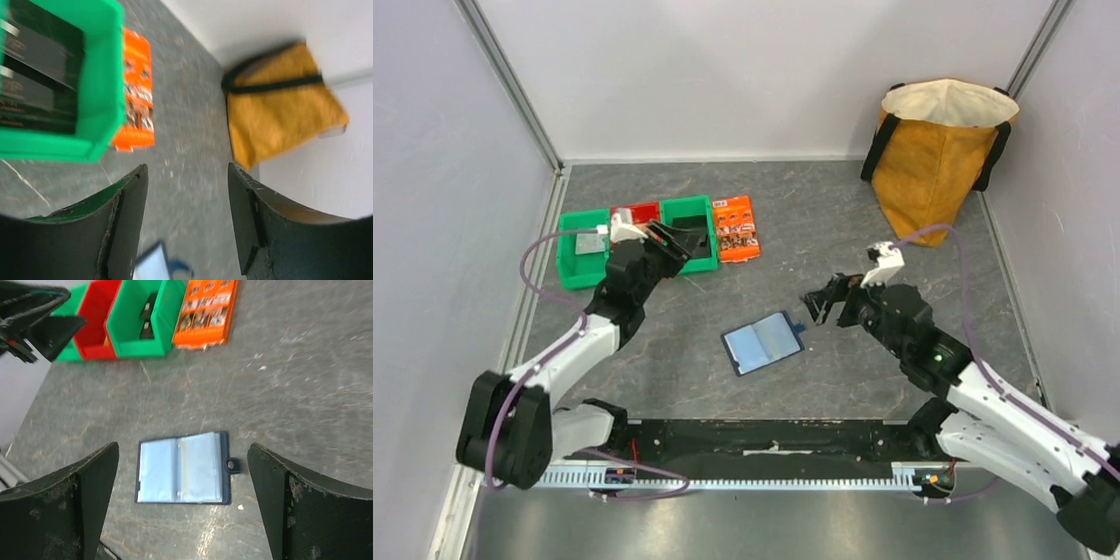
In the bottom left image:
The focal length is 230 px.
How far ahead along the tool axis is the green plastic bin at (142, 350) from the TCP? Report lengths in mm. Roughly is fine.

295 millimetres.

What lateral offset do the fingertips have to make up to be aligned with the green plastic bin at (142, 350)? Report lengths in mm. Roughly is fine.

Left: 76 millimetres.

